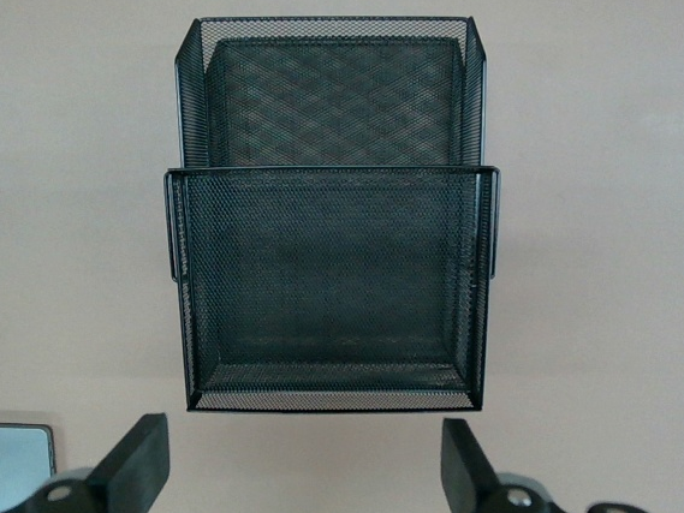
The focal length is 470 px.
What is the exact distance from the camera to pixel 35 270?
0.52 metres

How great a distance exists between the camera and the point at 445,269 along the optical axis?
514 mm

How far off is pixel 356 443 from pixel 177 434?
215 mm

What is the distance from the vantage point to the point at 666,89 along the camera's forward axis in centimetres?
48.7

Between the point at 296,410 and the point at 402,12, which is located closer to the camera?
the point at 296,410

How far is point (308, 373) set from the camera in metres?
0.44

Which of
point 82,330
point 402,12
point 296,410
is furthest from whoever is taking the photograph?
point 82,330

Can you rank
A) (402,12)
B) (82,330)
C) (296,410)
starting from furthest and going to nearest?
(82,330)
(402,12)
(296,410)

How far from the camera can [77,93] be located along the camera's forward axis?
1.594ft

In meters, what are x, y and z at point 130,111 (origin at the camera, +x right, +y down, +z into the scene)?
(-0.224, -0.154, 0.489)

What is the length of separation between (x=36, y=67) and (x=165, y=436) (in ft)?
1.62

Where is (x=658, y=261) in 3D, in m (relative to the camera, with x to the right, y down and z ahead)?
(0.355, 0.005, 0.519)

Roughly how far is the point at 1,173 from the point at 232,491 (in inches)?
17.80

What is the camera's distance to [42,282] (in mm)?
521

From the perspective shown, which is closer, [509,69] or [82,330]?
[509,69]

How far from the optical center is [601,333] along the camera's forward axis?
0.53m

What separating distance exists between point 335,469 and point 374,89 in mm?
441

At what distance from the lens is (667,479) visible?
0.56m

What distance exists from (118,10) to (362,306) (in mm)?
403

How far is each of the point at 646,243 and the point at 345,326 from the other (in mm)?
348

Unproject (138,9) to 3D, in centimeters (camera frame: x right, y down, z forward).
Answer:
(-20.8, -25.4, 47.2)

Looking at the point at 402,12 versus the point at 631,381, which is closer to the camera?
the point at 402,12

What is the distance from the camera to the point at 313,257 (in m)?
0.51
